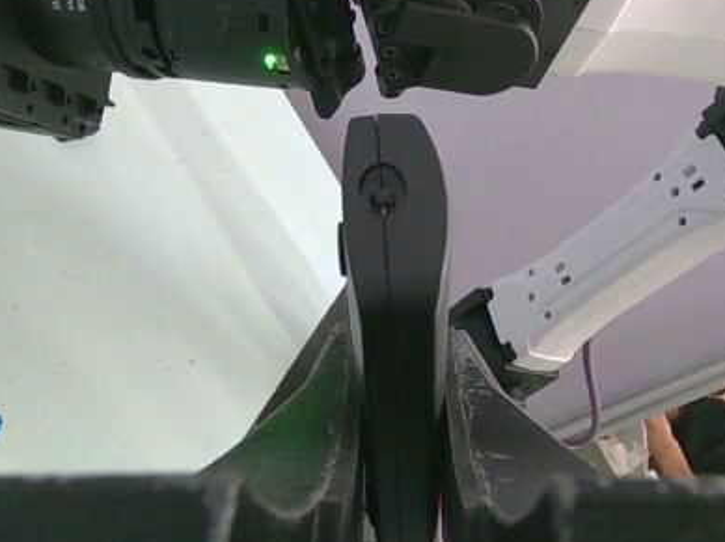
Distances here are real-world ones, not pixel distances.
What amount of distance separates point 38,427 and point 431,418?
27.8cm

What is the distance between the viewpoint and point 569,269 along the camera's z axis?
0.473 m

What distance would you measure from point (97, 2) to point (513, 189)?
2.067 feet

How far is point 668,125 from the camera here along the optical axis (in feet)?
2.491

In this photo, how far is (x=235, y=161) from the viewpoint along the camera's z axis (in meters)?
0.597

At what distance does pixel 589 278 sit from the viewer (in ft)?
1.511

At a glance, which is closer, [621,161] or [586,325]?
[586,325]

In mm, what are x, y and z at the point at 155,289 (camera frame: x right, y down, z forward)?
(-120, 10, 437)

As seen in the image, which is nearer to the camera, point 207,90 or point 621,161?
point 207,90

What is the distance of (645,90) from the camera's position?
75.1 centimetres

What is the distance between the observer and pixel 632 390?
2.879 feet

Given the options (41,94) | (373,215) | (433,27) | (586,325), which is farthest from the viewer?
(586,325)

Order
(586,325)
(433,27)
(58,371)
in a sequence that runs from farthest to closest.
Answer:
(586,325) → (58,371) → (433,27)

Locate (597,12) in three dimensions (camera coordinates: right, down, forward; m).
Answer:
(0.086, -0.094, 0.255)

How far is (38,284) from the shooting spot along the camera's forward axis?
1.182 ft

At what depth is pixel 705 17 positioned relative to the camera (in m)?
0.276

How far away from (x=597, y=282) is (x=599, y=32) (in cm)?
22.4

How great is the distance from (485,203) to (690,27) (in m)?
0.556

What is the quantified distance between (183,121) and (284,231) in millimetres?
124

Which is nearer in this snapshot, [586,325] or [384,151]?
[384,151]

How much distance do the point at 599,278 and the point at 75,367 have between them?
305mm

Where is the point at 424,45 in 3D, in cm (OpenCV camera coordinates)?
(2.0, -7.4, 23.4)

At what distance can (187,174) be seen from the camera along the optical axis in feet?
1.721
